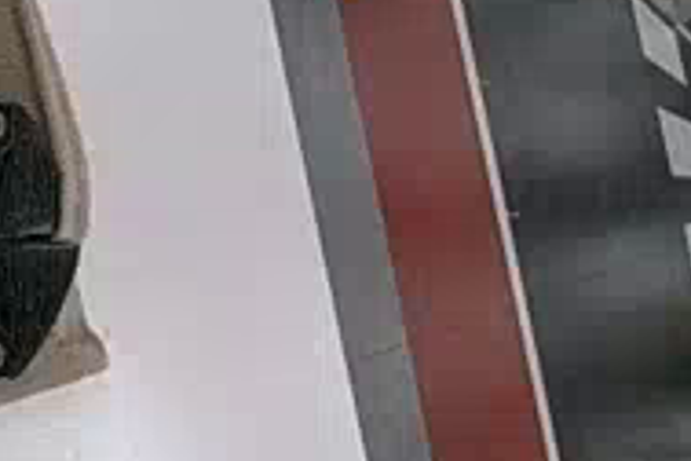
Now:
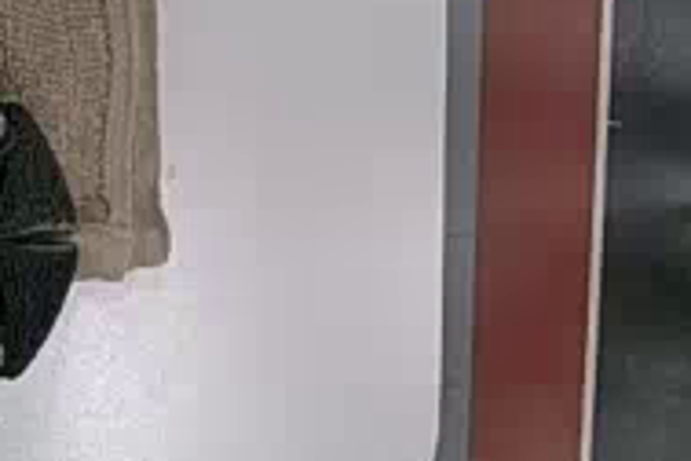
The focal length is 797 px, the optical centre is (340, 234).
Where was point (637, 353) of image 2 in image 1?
[593, 425]
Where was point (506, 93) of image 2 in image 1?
[406, 209]
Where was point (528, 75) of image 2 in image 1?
[422, 188]
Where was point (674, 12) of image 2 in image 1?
[542, 105]
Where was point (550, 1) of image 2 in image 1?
[426, 119]
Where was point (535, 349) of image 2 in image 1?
[494, 444]
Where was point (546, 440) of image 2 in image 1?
out of view
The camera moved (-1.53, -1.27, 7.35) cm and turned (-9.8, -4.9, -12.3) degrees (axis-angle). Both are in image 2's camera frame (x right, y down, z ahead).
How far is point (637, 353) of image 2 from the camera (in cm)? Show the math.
Same point in image 1: (593, 425)
Lens distortion: small
Corrected for the turn = (593, 425) rotated by (9.8, 4.9, 12.3) degrees = (628, 346)
Shift in x = 628 - 637 = -9 px, too small to triangulate
Depth by eye ≈ 329.1 cm
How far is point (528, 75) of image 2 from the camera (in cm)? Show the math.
Same point in image 1: (422, 188)
Lens distortion: small
Corrected for the turn = (422, 188) rotated by (9.8, 4.9, 12.3) degrees = (517, 75)
Shift in x = 517 - 528 = -11 px
Pixels from centre = 517 - 340 = 177 px
Depth = (focal length × move right - pixels from centre × move ahead) / shift = (797 × (-1.53) - 177 × 7.35) / (-11) = (-1219.41 - 1300.95) / (-11) = -2520.36 / (-11) = 229.1 cm
